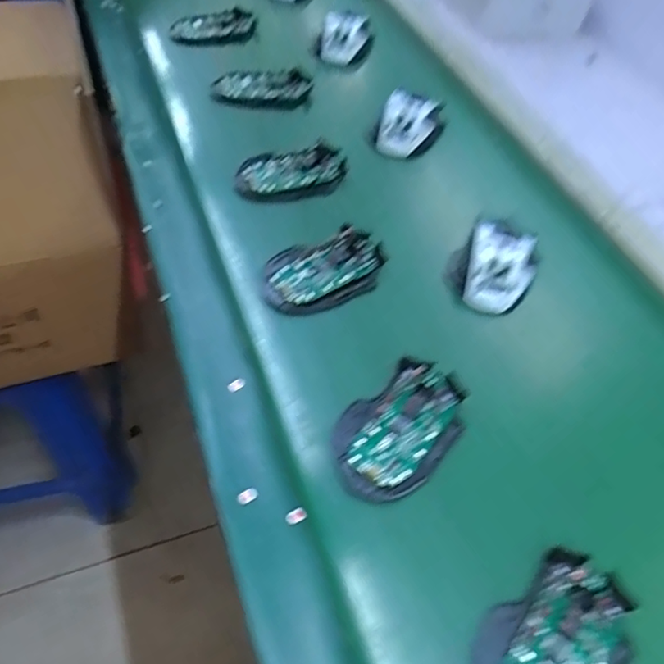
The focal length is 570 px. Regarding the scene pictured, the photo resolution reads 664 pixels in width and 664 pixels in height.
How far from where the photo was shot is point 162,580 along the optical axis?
1021 millimetres

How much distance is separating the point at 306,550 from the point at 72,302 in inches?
18.17

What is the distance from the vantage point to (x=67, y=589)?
3.278 feet

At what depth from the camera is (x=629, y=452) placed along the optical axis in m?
0.561

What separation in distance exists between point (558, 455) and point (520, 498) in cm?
5.8

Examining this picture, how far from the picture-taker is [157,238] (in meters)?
0.516

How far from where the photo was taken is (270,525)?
1.216ft

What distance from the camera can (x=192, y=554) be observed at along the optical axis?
41.09 inches

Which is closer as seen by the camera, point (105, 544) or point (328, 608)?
point (328, 608)

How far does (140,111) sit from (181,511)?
742 mm

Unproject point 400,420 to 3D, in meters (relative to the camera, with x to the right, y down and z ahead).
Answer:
(0.049, 0.064, 0.412)

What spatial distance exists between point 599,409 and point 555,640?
28.9 cm

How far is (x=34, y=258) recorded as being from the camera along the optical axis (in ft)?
1.950

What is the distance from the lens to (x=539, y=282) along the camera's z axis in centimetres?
55.2

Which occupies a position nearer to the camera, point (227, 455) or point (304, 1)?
point (227, 455)

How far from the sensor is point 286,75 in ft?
2.265

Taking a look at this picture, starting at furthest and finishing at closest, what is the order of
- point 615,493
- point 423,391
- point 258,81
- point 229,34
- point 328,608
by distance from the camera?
point 229,34
point 258,81
point 615,493
point 423,391
point 328,608

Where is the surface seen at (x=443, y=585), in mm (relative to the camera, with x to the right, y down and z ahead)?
(112, 255, 575)

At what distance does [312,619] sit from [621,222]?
0.516 m

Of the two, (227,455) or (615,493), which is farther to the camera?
(615,493)

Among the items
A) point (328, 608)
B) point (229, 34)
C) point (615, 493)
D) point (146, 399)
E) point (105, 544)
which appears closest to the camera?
point (328, 608)

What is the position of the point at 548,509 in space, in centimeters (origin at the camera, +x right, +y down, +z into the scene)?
(22.0, 18.0, 58.1)

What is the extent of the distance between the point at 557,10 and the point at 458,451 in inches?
27.67
